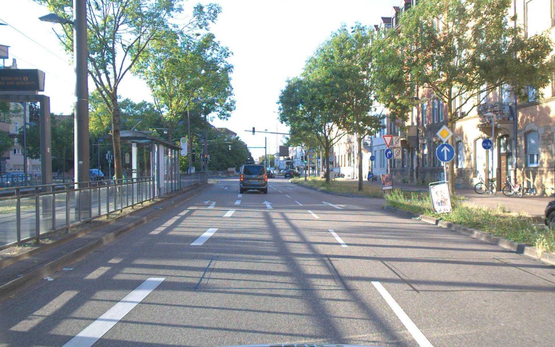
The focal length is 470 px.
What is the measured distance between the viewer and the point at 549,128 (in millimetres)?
24953

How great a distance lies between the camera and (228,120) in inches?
1649

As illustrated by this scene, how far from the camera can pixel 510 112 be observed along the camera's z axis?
92.2 feet

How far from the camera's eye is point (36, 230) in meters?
9.57

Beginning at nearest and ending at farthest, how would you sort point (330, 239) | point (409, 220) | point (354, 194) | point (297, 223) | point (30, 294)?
1. point (30, 294)
2. point (330, 239)
3. point (297, 223)
4. point (409, 220)
5. point (354, 194)

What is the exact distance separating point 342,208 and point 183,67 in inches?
500

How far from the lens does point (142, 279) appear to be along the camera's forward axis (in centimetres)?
663

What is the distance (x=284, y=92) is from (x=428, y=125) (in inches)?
507

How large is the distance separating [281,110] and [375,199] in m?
16.6

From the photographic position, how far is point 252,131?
52.9 m

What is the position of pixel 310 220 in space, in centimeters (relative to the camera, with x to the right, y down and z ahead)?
(92, 150, 1486)

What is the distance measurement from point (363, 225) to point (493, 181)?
16192mm

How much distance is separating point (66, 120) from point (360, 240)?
3600cm

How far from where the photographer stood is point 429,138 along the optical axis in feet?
133

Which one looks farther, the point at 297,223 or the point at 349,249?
the point at 297,223

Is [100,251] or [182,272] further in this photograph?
[100,251]

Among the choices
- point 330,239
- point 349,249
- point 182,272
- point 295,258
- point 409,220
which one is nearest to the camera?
point 182,272

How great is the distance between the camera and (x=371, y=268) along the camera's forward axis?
763cm

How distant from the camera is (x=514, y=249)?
31.5ft

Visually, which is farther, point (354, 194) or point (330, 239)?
point (354, 194)

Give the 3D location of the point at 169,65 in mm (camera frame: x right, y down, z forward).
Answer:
(-6538, -5851, 27192)

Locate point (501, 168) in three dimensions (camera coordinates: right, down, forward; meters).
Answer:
(14.07, -0.14, 29.96)

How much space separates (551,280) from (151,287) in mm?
5720
